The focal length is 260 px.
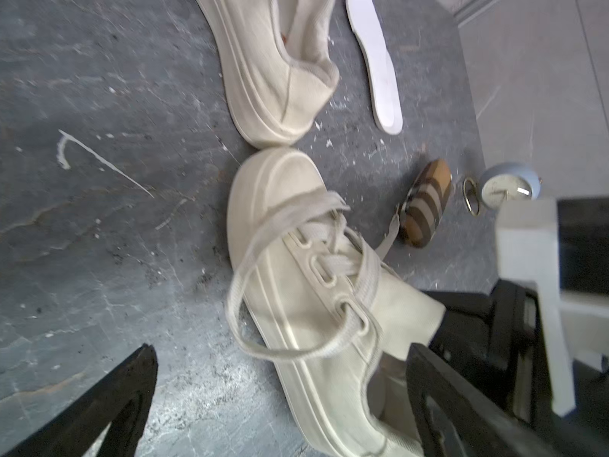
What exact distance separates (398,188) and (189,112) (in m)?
0.30

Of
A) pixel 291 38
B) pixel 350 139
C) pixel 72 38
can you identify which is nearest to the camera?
pixel 72 38

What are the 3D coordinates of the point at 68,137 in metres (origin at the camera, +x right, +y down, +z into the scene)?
(-0.163, -0.058, 0.159)

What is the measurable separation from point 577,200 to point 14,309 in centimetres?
29.0

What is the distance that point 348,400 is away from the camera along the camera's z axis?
169 mm

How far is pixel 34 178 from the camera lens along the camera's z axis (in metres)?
0.15

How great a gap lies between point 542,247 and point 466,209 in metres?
0.48

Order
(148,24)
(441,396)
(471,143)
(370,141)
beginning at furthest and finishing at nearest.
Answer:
(471,143) > (370,141) > (148,24) > (441,396)

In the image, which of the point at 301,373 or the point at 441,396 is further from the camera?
the point at 301,373

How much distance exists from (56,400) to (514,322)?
0.27m

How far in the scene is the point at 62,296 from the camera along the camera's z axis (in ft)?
0.49

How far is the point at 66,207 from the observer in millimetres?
155

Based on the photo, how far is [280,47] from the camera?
18.9 cm

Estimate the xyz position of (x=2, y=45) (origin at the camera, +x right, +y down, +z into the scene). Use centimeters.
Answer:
(-19.4, -11.0, 14.1)

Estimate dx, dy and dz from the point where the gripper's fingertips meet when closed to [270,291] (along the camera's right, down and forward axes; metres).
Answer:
(-0.016, -0.004, 0.090)

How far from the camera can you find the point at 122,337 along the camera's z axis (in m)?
0.17

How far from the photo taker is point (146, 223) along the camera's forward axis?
0.18 metres

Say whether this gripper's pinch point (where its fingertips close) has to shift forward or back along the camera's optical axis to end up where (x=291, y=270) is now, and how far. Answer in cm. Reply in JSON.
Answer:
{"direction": "forward", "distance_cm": 8.9}

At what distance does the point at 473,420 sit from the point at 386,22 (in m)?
0.54

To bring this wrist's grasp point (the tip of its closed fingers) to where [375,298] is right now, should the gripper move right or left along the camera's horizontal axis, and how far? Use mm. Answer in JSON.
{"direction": "right", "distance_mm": 53}

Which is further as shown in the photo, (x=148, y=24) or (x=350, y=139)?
(x=350, y=139)

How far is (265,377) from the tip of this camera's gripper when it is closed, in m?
0.16

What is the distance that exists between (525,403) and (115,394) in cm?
17.5

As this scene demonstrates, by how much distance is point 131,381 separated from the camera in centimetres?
7.8

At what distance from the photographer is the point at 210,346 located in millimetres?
204

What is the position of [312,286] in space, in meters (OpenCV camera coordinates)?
(0.004, 0.037, 0.180)
